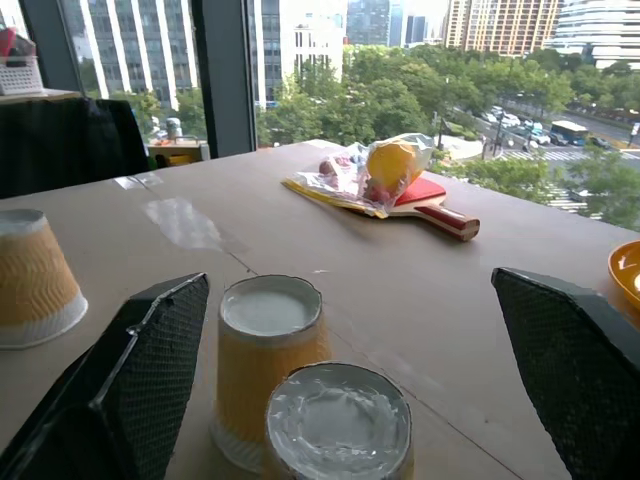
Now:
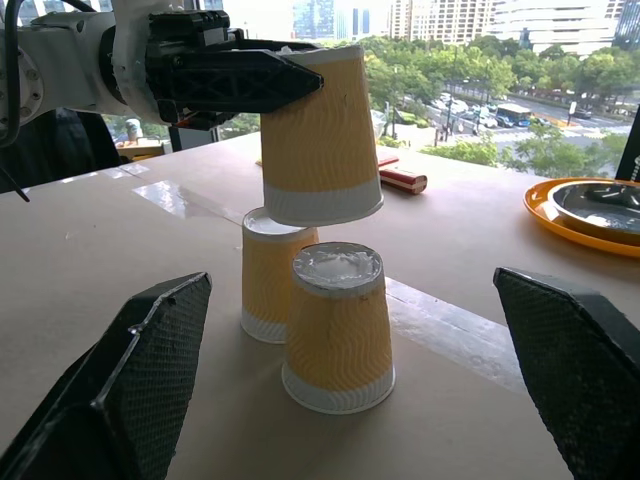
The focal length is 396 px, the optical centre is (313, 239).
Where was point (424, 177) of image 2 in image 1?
[477, 221]
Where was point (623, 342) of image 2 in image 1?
on the gripper
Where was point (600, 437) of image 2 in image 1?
on the gripper
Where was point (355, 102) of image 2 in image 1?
moved
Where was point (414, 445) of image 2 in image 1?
out of view
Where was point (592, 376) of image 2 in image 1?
on the gripper
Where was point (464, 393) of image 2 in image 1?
out of view
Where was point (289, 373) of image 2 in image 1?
out of view
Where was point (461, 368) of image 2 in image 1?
out of view
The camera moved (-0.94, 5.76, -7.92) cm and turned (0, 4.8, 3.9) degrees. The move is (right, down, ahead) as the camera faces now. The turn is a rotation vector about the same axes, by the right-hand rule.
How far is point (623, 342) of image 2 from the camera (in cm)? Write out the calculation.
In image 1: it moves with the camera, so can't triangulate
Depth ≈ 6.2 cm
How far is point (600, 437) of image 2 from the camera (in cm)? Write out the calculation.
In image 1: it moves with the camera, so can't triangulate
Depth ≈ 6.3 cm
